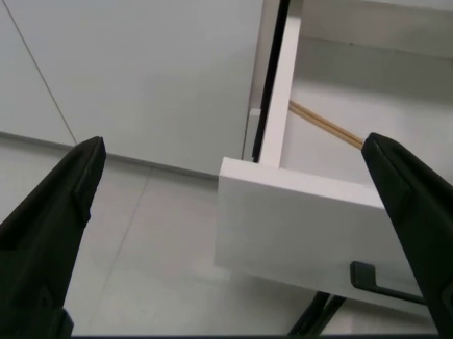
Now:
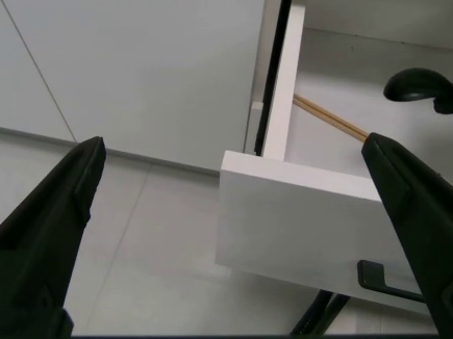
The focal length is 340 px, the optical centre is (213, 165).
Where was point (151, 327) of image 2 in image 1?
[151, 328]
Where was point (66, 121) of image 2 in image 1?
[67, 126]
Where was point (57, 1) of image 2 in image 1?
[61, 11]
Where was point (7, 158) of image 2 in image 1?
[8, 162]
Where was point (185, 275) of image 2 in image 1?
[185, 277]
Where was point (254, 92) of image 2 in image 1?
[252, 98]
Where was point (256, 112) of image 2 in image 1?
[254, 119]
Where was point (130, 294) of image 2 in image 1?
[130, 297]
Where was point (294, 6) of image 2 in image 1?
[290, 17]
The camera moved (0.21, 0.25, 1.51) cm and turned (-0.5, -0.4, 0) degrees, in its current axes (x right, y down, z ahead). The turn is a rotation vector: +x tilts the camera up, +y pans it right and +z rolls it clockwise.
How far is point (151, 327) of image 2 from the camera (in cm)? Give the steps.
In image 1: (151, 328)
Lens distortion: small
Corrected for the turn = (151, 328) rotated by (0.5, 0.4, 0) degrees = (154, 324)
Parallax in x = 154 - 151 = 3 px, too small to triangulate
Depth by eye ≈ 68.2 cm
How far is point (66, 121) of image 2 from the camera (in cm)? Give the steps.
In image 1: (67, 126)
Lens distortion: small
Corrected for the turn = (67, 126) rotated by (0.5, 0.4, 0) degrees = (70, 123)
Parallax in x = 70 - 66 = 4 px, too small to triangulate
Depth by eye ≈ 73.1 cm
